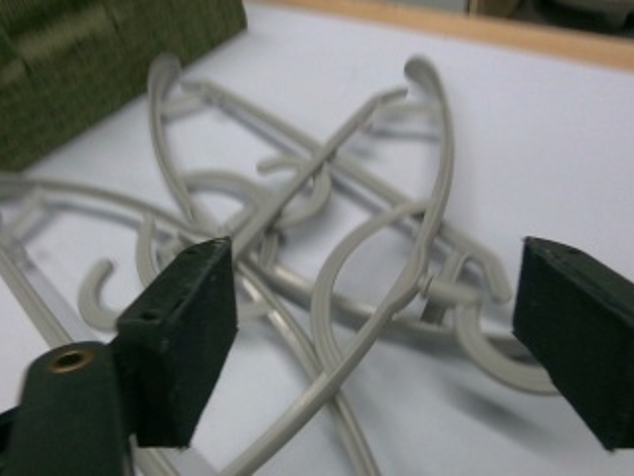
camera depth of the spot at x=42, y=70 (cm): 35.4
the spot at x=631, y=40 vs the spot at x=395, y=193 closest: spot at x=395, y=193
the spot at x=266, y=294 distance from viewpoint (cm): 23.7
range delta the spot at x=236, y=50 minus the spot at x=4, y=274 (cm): 16.7
